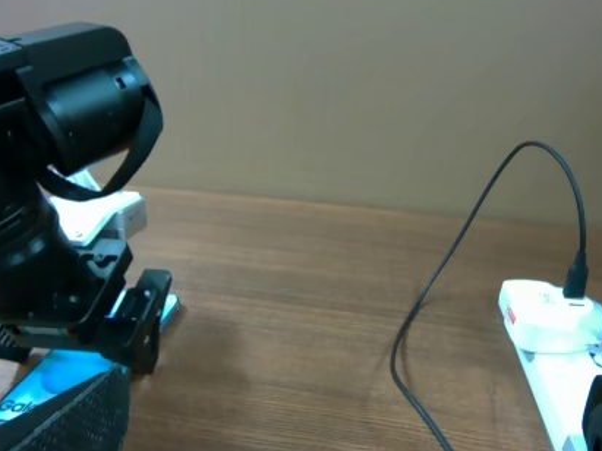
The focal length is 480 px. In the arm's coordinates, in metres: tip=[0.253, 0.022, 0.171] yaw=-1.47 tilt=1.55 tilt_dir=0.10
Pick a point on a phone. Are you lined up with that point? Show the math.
Phone: at (54, 379)
Spot straight below the gripper: below the image
Gap right in the image ~ -0.203 m
Gap up in the image ~ 0.177 m
Image right, in the arm's axes = (cos(yaw), sin(yaw)) = (cos(-1.47), sin(-1.47)) = (0.101, -0.995)
Image up, in the arm's axes = (-sin(yaw), cos(yaw)) = (0.995, 0.101)
Move = gap right * image right + gap up * image up = -0.203 * (0.101, -0.995) + 0.177 * (0.995, 0.101) = (0.156, 0.220) m
Goal = tip + move = (0.253, 0.022) + (0.156, 0.220) = (0.409, 0.242) m
Length of the move = sqrt(0.156**2 + 0.220**2) = 0.270 m
Lined up (within 0.02 m)? 0.270 >= 0.02, so no
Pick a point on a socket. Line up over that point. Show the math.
Socket: at (560, 344)
Spot straight below the gripper: below the image
Gap right in the image ~ 0.154 m
Gap up in the image ~ 0.202 m
Image right, in the arm's axes = (cos(yaw), sin(yaw)) = (cos(-1.47), sin(-1.47)) = (0.101, -0.995)
Image up, in the arm's axes = (-sin(yaw), cos(yaw)) = (0.995, 0.101)
Move = gap right * image right + gap up * image up = 0.154 * (0.101, -0.995) + 0.202 * (0.995, 0.101) = (0.217, -0.133) m
Goal = tip + move = (0.253, 0.022) + (0.217, -0.133) = (0.470, -0.111) m
Length of the move = sqrt(0.217**2 + (-0.133)**2) = 0.255 m
Lined up already (within 0.02 m)? 0.255 >= 0.02, so no
